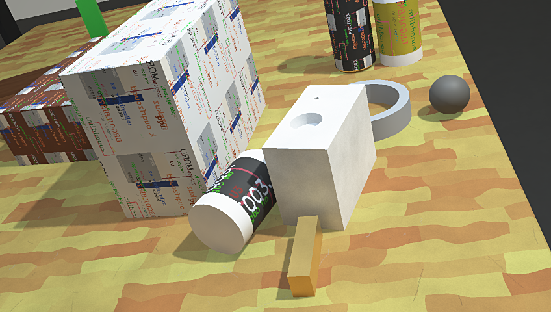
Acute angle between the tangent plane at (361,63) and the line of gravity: 0°
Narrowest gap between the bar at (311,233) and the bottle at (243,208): 3.1 cm
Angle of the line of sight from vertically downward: 59°
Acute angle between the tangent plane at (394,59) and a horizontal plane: 90°
